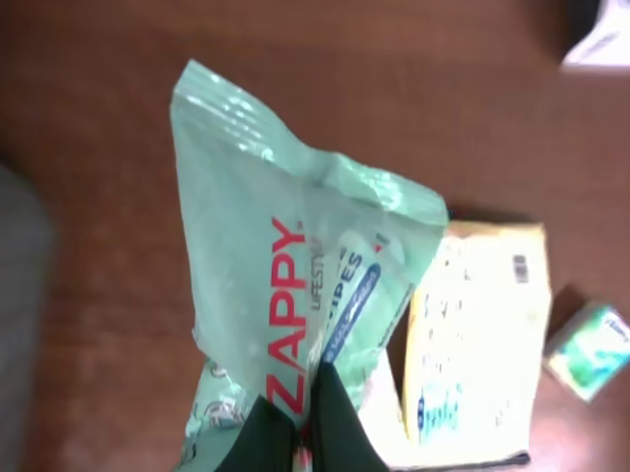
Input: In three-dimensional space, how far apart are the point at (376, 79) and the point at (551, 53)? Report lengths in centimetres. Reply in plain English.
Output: About 17.4 centimeters, straight-line.
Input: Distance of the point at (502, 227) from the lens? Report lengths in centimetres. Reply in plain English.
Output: 37.3 centimeters, roughly.
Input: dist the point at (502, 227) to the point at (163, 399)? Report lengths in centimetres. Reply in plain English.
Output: Somewhere around 33.1 centimeters.
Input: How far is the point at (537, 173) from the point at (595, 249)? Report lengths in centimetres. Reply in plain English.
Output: 9.3 centimeters
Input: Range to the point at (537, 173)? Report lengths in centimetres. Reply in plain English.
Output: Depth: 40.5 centimeters.
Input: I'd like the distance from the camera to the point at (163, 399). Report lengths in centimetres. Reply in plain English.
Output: It's 36.7 centimeters away.
